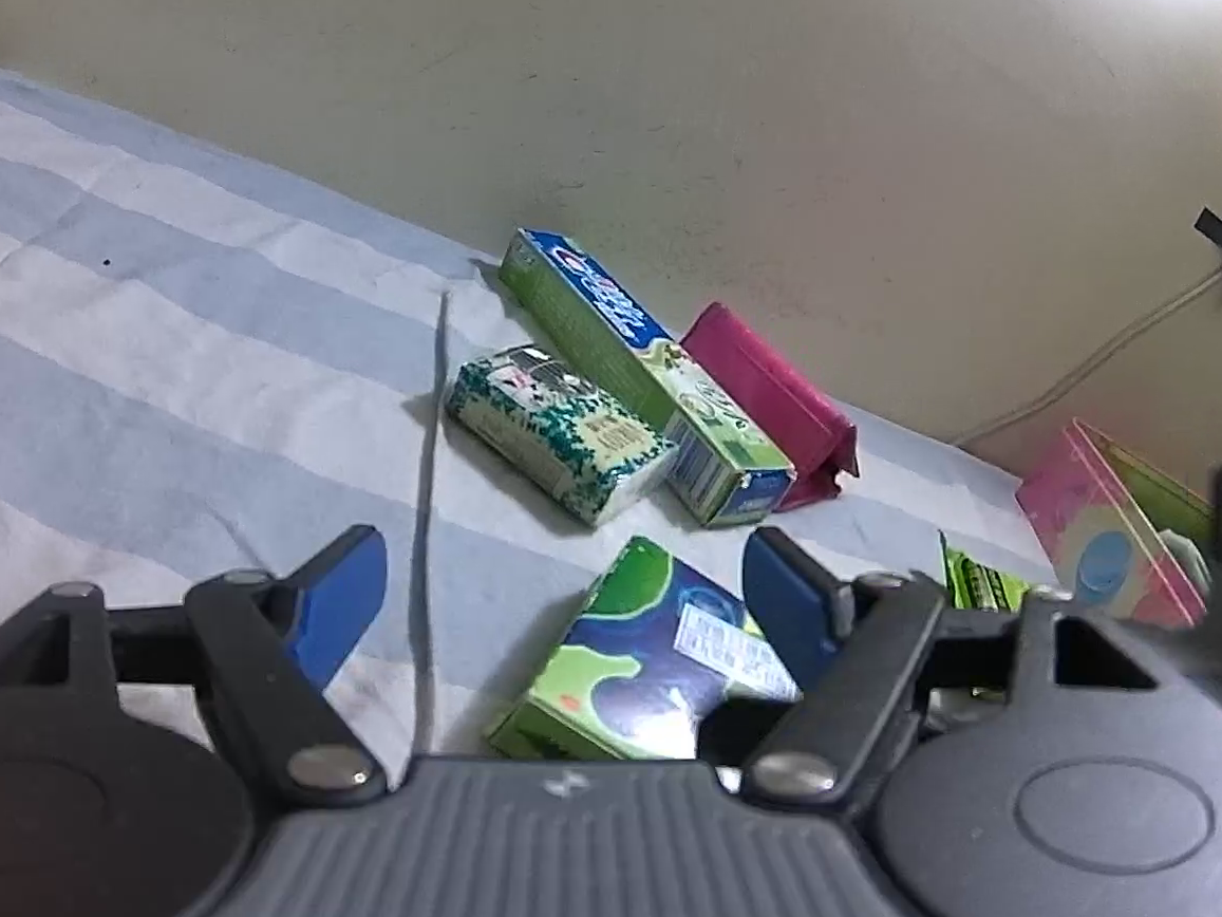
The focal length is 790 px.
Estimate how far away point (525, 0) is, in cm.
39.9
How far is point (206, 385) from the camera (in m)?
0.262
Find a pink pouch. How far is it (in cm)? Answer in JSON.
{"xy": [775, 408], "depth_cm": 36.4}
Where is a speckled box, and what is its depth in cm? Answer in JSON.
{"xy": [558, 434], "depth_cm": 28.4}
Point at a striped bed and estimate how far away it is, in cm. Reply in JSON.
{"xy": [52, 312], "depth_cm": 25.3}
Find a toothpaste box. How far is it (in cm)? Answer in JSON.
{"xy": [643, 371], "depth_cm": 35.0}
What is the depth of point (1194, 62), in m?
0.393
